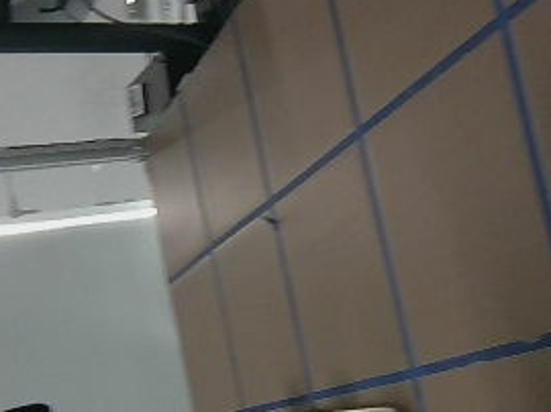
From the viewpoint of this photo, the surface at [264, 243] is 117.2 centimeters away.
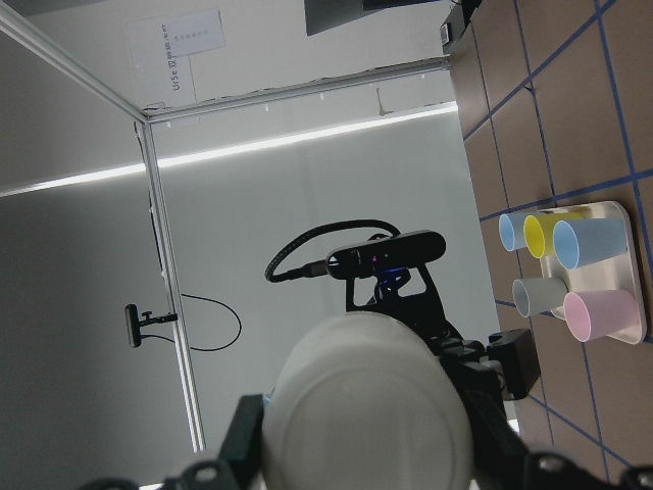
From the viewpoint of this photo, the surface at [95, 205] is 236.7 centimeters away.
